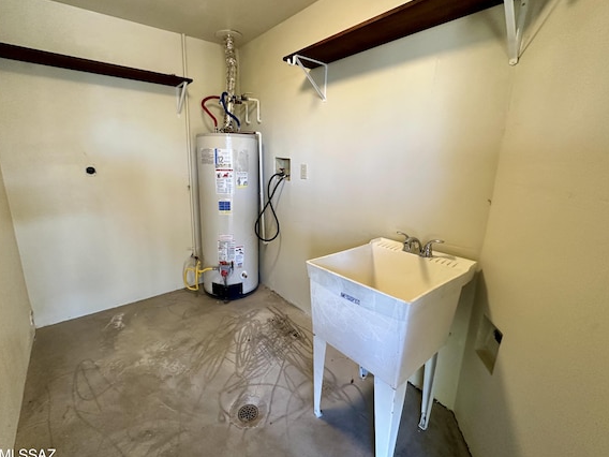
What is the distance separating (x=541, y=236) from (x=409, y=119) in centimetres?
87

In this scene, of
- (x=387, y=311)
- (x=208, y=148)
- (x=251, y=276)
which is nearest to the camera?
(x=387, y=311)

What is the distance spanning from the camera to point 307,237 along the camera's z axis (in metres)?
2.31

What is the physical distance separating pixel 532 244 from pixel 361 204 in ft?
3.16

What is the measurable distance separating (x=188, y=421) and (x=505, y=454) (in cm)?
141

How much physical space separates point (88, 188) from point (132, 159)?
41 cm

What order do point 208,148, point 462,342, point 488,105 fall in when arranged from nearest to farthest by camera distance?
point 488,105
point 462,342
point 208,148

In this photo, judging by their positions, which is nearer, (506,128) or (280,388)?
(506,128)

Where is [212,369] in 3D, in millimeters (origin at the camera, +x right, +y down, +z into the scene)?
(-604, 916, 1766)

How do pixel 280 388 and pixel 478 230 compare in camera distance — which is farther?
pixel 280 388

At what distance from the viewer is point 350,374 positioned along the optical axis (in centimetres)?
179

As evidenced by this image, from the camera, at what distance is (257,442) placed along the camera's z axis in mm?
1329

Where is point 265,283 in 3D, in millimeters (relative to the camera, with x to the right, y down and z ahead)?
(-432, 590, 2916)

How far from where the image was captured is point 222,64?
262cm

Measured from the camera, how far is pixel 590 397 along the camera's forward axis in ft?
2.38

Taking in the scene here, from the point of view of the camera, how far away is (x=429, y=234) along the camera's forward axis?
4.95 feet

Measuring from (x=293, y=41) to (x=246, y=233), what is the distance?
65.3 inches

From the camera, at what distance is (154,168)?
7.99ft

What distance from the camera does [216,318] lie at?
2.33 m

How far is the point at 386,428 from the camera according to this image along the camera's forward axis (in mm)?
1121

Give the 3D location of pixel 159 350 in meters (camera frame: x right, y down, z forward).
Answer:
(-1.05, 0.87, 1.92)

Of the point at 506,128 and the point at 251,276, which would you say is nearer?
the point at 506,128

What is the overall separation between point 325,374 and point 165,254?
188 cm
